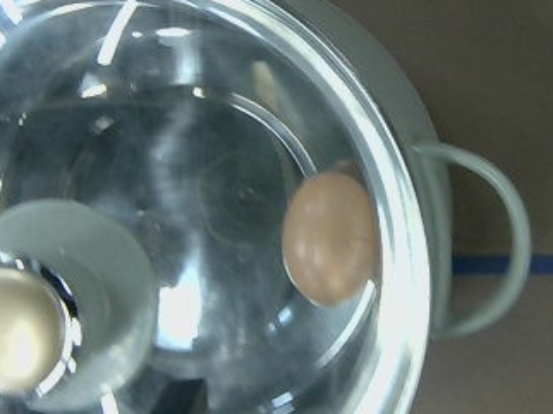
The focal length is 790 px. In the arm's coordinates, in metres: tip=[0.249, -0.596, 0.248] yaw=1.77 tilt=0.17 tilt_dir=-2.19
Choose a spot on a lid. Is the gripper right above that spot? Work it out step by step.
Lid: at (74, 157)
Spot straight below the gripper: (469, 226)
Offset right in the picture ≈ -0.181 m
Offset up in the picture ≈ 0.042 m
Picture right, in the arm's axes = (cos(yaw), sin(yaw)) = (cos(1.77), sin(1.77)) = (-0.198, 0.980)
Picture up, in the arm's axes = (-sin(yaw), cos(yaw)) = (-0.980, -0.198)
Move = offset right × picture right + offset up × picture up = -0.181 × (-0.198, 0.980) + 0.042 × (-0.980, -0.198) = (-0.005, -0.186) m
New position = tip + move = (0.249, -0.596) + (-0.005, -0.186) = (0.244, -0.782) m
Length of the move = √((-0.005)² + (-0.186)²) = 0.186 m
Lined up (within 0.02 m)? 0.186 ≥ 0.02, so no
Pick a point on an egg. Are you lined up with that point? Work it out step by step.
Egg: at (330, 225)
Spot straight below the gripper: (469, 226)
Offset right in the picture ≈ -0.058 m
Offset up in the picture ≈ 0.011 m
Picture right, in the arm's axes = (cos(yaw), sin(yaw)) = (cos(1.77), sin(1.77)) = (-0.198, 0.980)
Picture up, in the arm's axes = (-sin(yaw), cos(yaw)) = (-0.980, -0.198)
Move = offset right × picture right + offset up × picture up = -0.058 × (-0.198, 0.980) + 0.011 × (-0.980, -0.198) = (0.001, -0.059) m
New position = tip + move = (0.249, -0.596) + (0.001, -0.059) = (0.250, -0.655) m
Length of the move = √(0.001² + (-0.059)²) = 0.059 m
Lined up (within 0.02 m)? 0.059 ≥ 0.02, so no
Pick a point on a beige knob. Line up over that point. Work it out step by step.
Beige knob: at (6, 320)
Spot straight below the gripper: (469, 226)
Offset right in the picture ≈ -0.124 m
Offset up in the picture ≈ 0.002 m
Picture right, in the arm's axes = (cos(yaw), sin(yaw)) = (cos(1.77), sin(1.77)) = (-0.198, 0.980)
Picture up, in the arm's axes = (-sin(yaw), cos(yaw)) = (-0.980, -0.198)
Move = offset right × picture right + offset up × picture up = -0.124 × (-0.198, 0.980) + 0.002 × (-0.980, -0.198) = (0.023, -0.122) m
New position = tip + move = (0.249, -0.596) + (0.023, -0.122) = (0.272, -0.718) m
Length of the move = √(0.023² + (-0.122)²) = 0.124 m
Lined up to begin with (within 0.02 m)? 0.124 ≥ 0.02, so no
